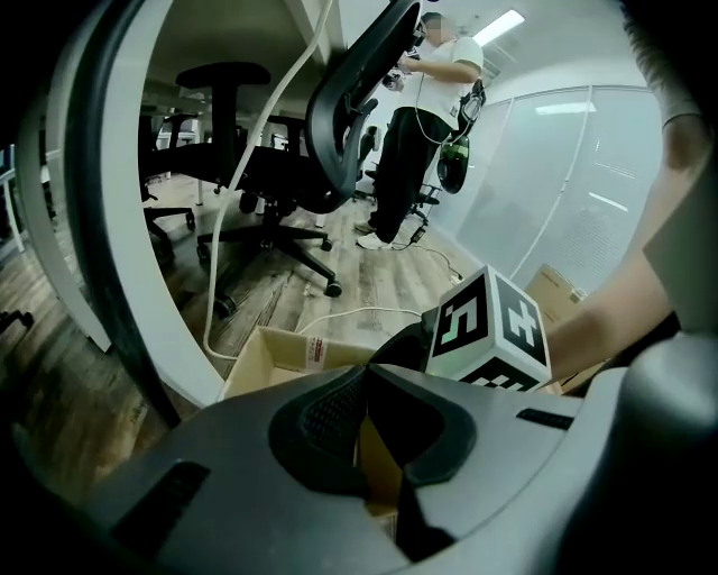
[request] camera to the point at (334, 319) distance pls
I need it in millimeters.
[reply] ~585 mm.
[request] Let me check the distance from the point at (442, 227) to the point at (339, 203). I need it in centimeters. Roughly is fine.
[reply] ~266 cm.
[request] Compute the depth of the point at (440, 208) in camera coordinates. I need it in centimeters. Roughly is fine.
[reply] ~275 cm.
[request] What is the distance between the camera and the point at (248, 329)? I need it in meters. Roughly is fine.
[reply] ~0.44 m.
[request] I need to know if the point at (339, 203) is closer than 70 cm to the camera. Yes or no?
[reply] Yes.
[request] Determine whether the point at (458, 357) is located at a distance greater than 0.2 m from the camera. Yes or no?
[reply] No.
